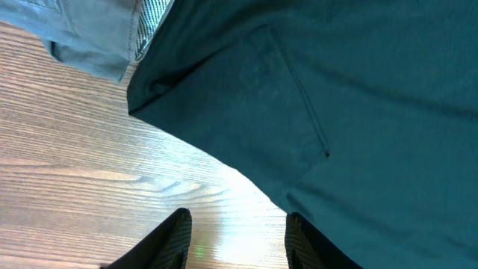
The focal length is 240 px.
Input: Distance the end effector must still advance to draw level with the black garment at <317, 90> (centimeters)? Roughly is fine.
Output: 15 cm in the pointing direction.
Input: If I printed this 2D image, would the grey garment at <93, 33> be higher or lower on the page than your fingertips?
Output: The grey garment at <93, 33> is higher in the 2D image.
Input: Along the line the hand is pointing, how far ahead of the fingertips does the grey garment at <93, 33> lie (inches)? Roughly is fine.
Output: About 3 in, forward only.
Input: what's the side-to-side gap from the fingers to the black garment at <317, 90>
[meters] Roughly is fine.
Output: Maybe 0.07 m right.
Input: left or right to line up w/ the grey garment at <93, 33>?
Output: Confirmed: left.
